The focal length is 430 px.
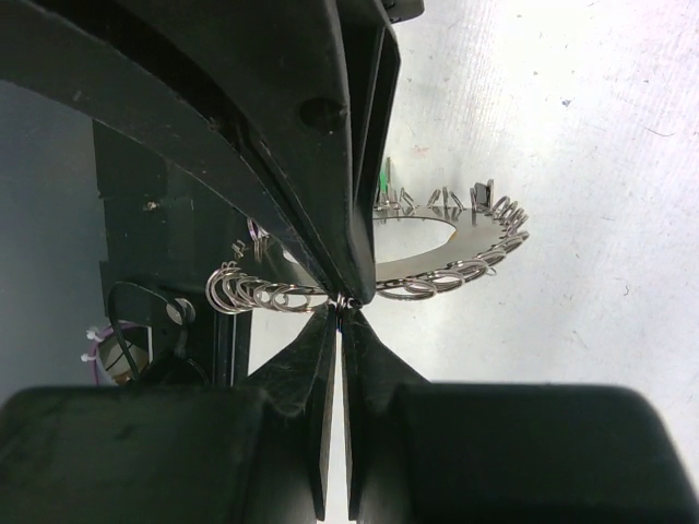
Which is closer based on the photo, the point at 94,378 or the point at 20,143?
the point at 20,143

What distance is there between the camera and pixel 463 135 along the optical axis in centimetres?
32.9

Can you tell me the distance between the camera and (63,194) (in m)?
0.405

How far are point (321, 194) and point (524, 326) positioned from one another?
0.335 metres

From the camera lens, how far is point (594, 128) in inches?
12.28

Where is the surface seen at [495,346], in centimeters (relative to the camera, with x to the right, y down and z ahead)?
(13.5, 7.8, 39.0)

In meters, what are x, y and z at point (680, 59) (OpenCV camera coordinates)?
(0.226, -0.136, 0.288)

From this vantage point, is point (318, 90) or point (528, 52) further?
point (528, 52)

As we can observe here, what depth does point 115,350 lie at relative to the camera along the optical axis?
46.4cm

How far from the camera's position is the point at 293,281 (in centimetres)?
16.6

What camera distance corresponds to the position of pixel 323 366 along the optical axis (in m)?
0.095

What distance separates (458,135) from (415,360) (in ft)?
0.683

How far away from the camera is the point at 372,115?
128mm

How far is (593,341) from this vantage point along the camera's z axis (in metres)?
0.374

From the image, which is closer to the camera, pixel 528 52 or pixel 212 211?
pixel 528 52

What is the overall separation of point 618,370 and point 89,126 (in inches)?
20.35

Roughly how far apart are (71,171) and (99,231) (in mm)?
60
